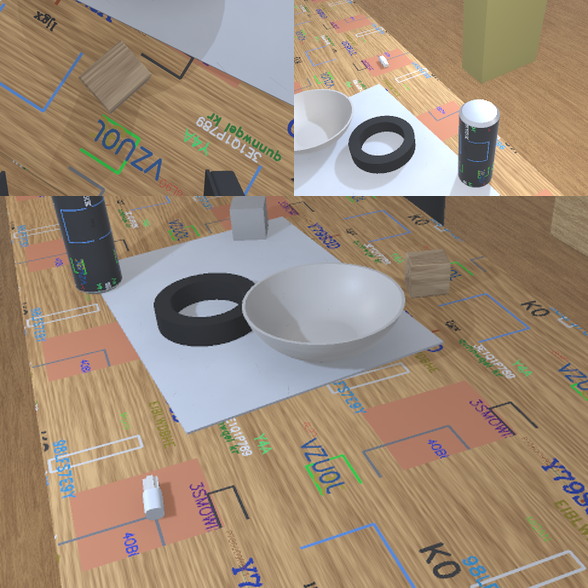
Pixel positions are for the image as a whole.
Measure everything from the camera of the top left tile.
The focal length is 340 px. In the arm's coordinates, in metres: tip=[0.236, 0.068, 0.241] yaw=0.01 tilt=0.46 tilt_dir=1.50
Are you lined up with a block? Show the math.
Block: pixel (115, 76)
Where the gripper would land: (115, 150)
Offset right in the image ≈ 0.001 m
Offset up in the image ≈ 0.054 m
Image right, in the arm's axes = (cos(yaw), sin(yaw)) = (cos(0.01), sin(0.01)) = (1.000, 0.010)
Image up, in the arm's axes = (-sin(yaw), cos(yaw)) = (-0.010, 1.000)
Move = offset right * image right + offset up * image up = 0.001 * (1.000, 0.010) + 0.054 * (-0.010, 1.000) = (0.000, 0.054) m
New position = tip + move = (0.236, 0.068) + (0.000, 0.054) = (0.236, 0.122) m
Length of the move = sqrt(0.000^2 + 0.054^2) = 0.054 m
Lined up (within 0.02 m)? 0.054 >= 0.02, so no
